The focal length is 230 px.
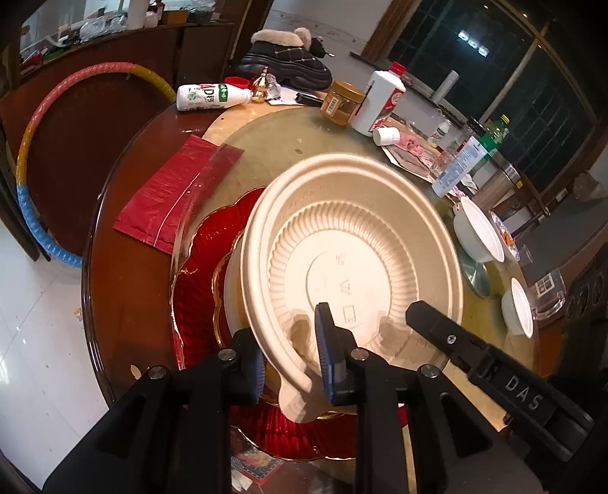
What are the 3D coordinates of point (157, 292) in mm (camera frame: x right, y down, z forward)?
(-121, 39, 183)

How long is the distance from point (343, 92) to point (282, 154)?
196 mm

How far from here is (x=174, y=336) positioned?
10.4cm

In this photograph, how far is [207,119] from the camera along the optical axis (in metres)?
0.344

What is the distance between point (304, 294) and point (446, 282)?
10.0 centimetres

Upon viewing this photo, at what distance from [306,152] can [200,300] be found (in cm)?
32.0

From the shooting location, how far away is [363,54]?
3.652 ft

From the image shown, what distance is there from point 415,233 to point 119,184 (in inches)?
12.49

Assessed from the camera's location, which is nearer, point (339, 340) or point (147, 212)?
point (339, 340)

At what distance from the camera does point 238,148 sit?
0.305m

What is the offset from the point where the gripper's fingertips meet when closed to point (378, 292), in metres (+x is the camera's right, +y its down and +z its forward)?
(0.059, -0.005, 0.021)

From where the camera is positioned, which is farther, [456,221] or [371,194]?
[456,221]

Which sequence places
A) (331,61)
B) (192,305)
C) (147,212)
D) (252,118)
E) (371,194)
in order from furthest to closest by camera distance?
(331,61)
(252,118)
(147,212)
(371,194)
(192,305)

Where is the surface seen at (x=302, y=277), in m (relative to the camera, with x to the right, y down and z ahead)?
(0.006, 0.017, 0.136)

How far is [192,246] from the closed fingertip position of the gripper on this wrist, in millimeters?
70

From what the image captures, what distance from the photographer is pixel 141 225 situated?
20.0cm

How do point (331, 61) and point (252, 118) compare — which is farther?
point (331, 61)

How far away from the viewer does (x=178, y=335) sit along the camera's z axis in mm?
103

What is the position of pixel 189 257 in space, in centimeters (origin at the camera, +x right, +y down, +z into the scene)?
(-6.0, 0.5, 12.7)

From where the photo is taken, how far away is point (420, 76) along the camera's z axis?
1.133 metres

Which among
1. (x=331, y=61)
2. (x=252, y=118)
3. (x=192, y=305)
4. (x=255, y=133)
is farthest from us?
(x=331, y=61)

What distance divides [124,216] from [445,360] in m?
0.298

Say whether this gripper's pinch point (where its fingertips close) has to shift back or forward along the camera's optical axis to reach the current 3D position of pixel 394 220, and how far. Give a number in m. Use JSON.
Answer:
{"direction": "forward", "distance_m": 0.028}

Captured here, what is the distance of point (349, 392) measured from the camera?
64mm

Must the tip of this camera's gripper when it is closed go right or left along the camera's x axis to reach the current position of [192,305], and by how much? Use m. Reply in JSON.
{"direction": "left", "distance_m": 0.053}

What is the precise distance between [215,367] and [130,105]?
1119mm

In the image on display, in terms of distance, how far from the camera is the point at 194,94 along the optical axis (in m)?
0.311
